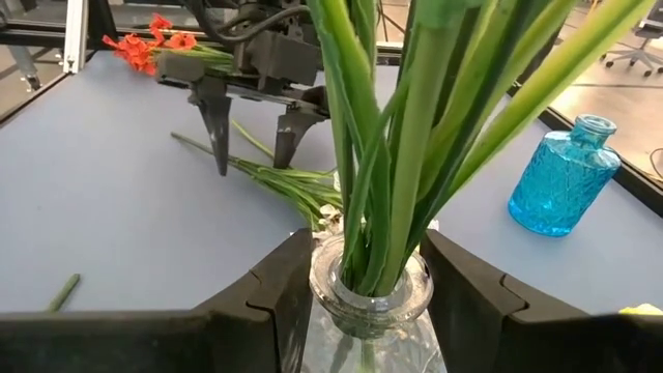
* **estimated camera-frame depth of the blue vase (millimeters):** 295
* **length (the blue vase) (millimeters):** 119
